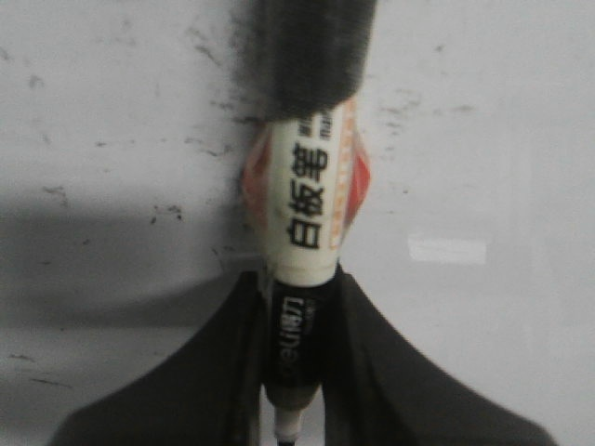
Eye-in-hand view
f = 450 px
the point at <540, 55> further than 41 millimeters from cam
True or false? true
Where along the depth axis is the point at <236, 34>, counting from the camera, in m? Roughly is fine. around 0.10 meters
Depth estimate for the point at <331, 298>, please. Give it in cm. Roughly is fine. around 10 centimeters
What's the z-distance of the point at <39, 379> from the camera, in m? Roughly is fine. around 0.16 meters
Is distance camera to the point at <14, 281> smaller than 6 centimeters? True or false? false
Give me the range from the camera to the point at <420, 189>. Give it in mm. around 118 millimeters
